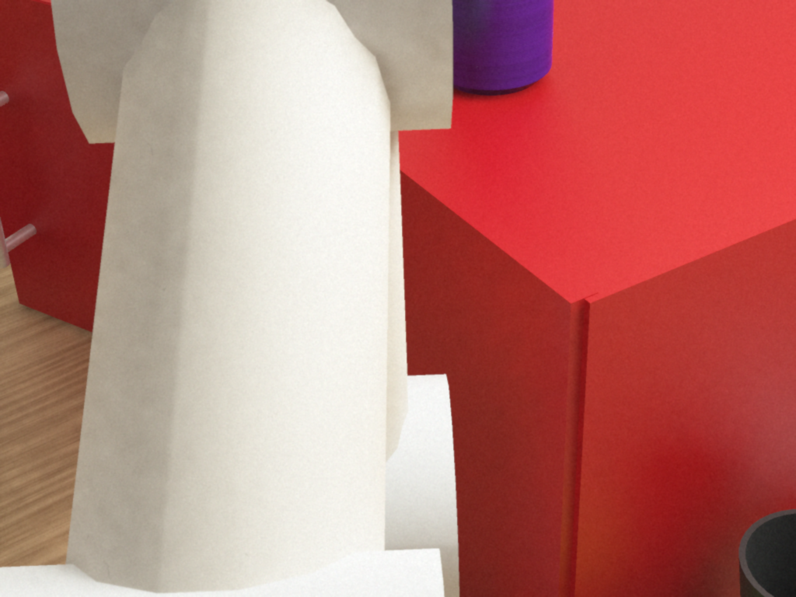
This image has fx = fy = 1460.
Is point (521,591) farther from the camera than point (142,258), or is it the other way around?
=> Point (521,591)
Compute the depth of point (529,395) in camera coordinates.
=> 62.6 centimetres
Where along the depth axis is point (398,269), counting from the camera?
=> 52.1 centimetres
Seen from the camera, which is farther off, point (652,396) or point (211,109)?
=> Point (652,396)
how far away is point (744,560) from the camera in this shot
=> 67.2 centimetres
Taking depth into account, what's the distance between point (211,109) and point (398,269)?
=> 14.5 centimetres
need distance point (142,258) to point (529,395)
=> 28.2 centimetres
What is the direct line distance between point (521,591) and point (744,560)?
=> 10.6 centimetres
